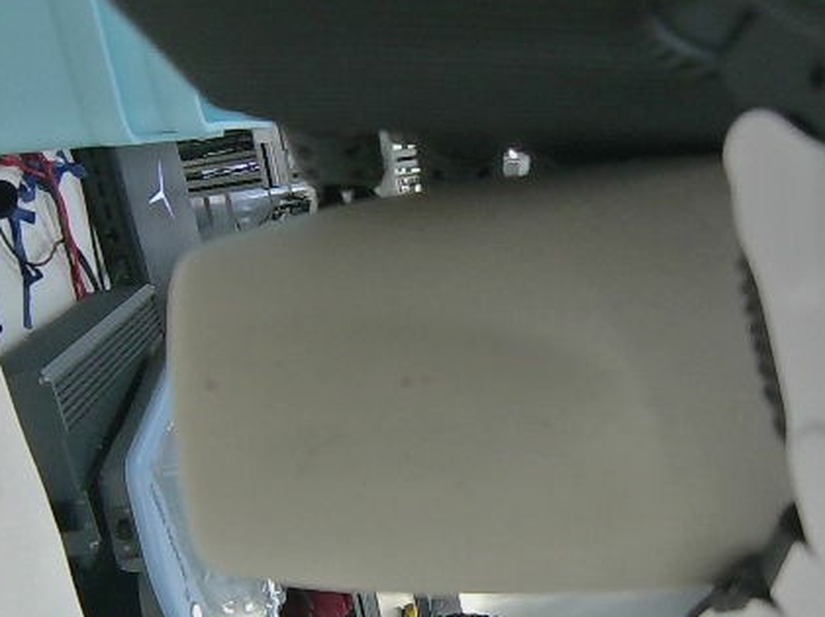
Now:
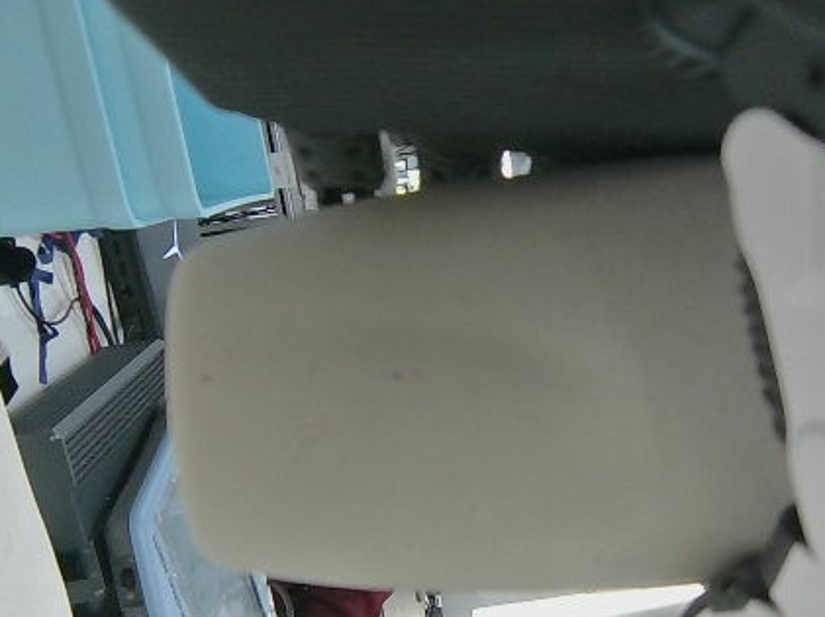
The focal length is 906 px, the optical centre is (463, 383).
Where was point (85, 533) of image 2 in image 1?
[78, 483]
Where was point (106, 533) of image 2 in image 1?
[101, 482]
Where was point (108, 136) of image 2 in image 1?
[100, 41]
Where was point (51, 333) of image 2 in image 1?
[35, 276]
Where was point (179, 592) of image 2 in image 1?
[177, 544]
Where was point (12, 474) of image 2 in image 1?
[1, 414]
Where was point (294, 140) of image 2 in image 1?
on the gripper
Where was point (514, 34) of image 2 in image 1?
on the gripper
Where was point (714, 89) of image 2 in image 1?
on the gripper
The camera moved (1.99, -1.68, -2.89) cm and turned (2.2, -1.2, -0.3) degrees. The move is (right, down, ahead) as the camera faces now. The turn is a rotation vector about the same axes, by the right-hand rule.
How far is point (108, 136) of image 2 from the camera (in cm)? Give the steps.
Match in image 1: (100, 41)
Lens distortion: small
Corrected for the turn = (100, 41) rotated by (-2.2, 1.2, 0.3) degrees = (128, 81)
Disparity in y = 81 - 136 = -55 px
Pixels from centre = 81 - 383 = -302 px
Depth = (focal length · move down - pixels from centre · move ahead) / disparity = (906 · (-1.68) - (-302) · (-2.89)) / (-55) = (-1522.08 - 872.78) / (-55) = -2394.86 / (-55) = 43.5 cm
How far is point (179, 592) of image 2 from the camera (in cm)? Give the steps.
Match in image 1: (177, 544)
Lens distortion: small
Corrected for the turn = (177, 544) rotated by (-2.2, 1.2, 0.3) degrees = (195, 578)
Disparity in x = 195 - 179 = 16 px
Pixels from centre = 195 - 463 = -268 px
Depth = (focal length · move right - pixels from centre · move ahead) / disparity = (906 · 1.99 - (-268) · (-2.89)) / 16 = (1802.94 - 774.52) / 16 = 1028.42 / 16 = 64.3 cm
